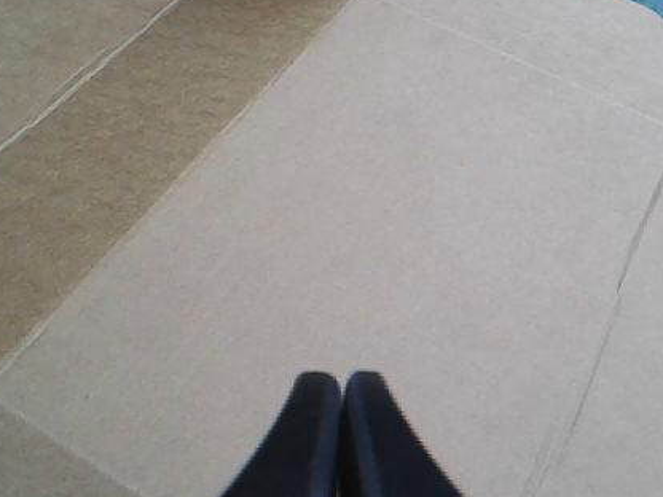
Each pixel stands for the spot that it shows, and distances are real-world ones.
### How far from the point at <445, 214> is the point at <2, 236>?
Straight line: 0.191 m.

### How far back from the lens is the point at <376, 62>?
Looks like 0.413 m.

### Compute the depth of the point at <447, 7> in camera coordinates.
Roughly 0.446 m from the viewpoint.

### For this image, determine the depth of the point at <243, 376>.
It's roughly 0.301 m from the lens.

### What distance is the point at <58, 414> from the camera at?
The depth is 0.290 m.

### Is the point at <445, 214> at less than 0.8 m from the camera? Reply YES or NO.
YES.

